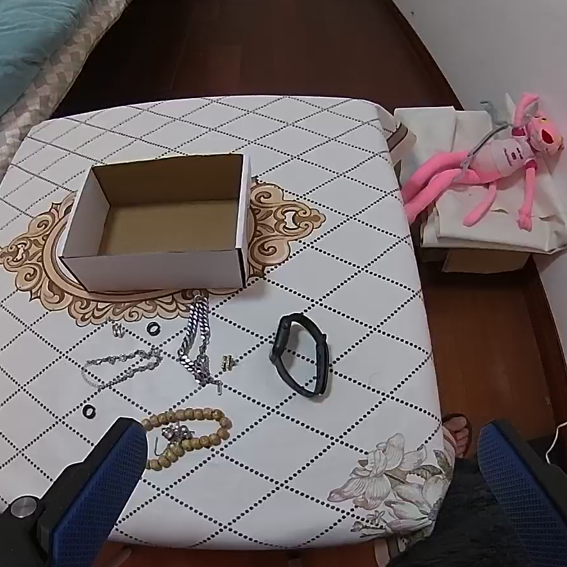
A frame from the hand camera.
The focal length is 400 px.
> In OpenGL-style texture coordinates with v = 0 at the bottom of the image, which has the greater v, the black smartwatch or the pink plush toy?
the pink plush toy
> Suppose a half-photo thumbnail must include the pink plush toy. Which half, right or left, should it show?
right
> Would turning the camera left swing it away from or toward the cardboard box at pixel 149,224?
toward
> If this photo were mirrored left-to-right, would the black smartwatch then appear to the right of the pink plush toy?
yes
> To make the black smartwatch as far from the camera as the pink plush toy, which way would the black smartwatch need to move, away from the camera or toward the camera?
away from the camera
> Swinging the camera to the left, is the cardboard box at pixel 149,224 lost from view earlier or later than the middle of the current shot?
later
